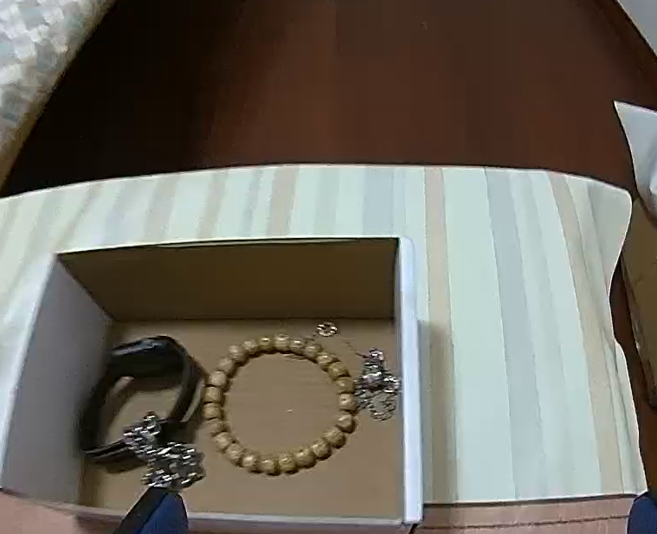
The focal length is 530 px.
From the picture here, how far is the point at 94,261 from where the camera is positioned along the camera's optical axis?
0.816ft

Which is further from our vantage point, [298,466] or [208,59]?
[208,59]

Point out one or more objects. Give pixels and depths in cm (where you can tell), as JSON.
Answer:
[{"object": "fine silver necklace", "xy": [377, 389]}, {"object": "chunky silver chain", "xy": [164, 440]}, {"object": "wooden bead bracelet", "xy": [281, 405]}, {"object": "black watch", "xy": [143, 383], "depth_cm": 27.5}, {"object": "dark wooden floor", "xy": [342, 39], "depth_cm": 120.1}, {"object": "striped cloth", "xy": [522, 342], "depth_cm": 26.8}]

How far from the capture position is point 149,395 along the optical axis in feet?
0.889

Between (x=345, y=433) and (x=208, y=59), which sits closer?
(x=345, y=433)

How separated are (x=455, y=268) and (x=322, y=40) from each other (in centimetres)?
106.3

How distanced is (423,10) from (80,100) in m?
0.885

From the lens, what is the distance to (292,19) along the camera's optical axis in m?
1.279

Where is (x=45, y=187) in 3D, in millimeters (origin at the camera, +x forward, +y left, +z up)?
(1028, 611, 187)

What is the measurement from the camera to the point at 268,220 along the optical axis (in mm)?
331

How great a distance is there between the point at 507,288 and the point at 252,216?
16.1 centimetres

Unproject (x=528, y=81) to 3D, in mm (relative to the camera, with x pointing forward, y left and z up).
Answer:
(1068, -421, 420)

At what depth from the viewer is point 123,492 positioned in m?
0.243

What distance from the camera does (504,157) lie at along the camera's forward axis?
937 mm

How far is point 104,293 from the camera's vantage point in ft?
0.893

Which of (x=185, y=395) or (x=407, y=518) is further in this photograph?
(x=185, y=395)

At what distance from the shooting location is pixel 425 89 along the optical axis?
1.064 metres

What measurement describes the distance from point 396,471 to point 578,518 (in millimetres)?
93
